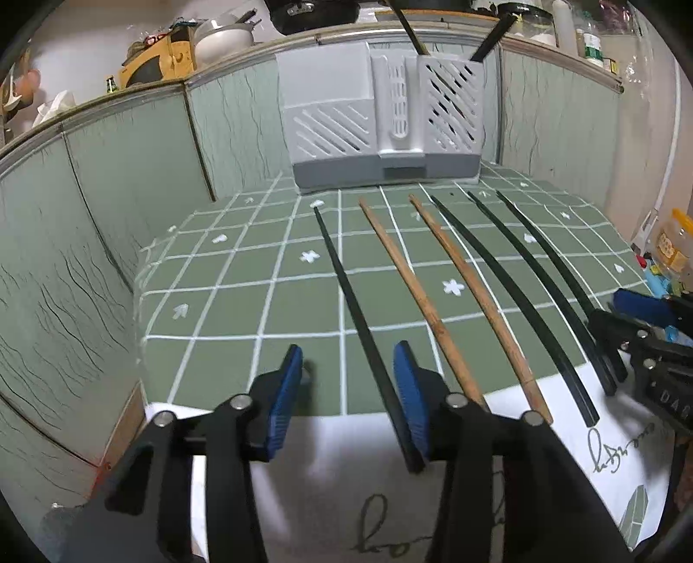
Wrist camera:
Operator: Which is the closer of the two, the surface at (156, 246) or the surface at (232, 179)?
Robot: That would be the surface at (156, 246).
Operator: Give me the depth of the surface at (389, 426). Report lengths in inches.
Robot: About 4.1 inches from the camera.
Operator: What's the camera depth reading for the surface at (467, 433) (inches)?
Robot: It's roughly 2.4 inches from the lens.
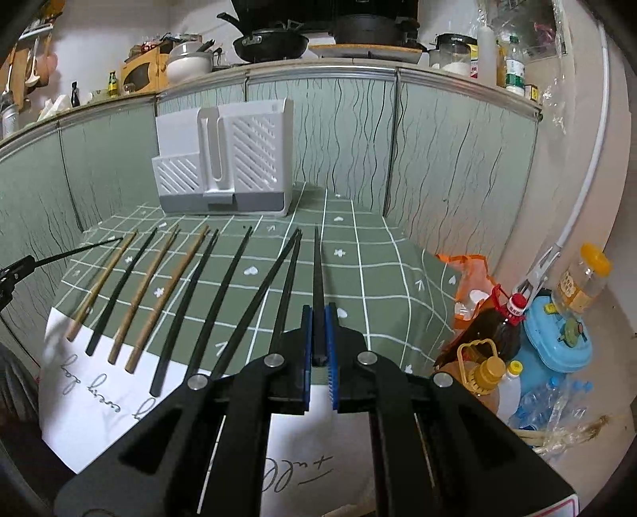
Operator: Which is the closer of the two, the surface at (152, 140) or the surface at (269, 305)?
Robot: That would be the surface at (269, 305).
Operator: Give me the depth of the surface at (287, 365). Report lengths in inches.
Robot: About 3.0 inches from the camera.
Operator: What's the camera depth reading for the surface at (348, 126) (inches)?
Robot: It's roughly 23.9 inches from the lens.
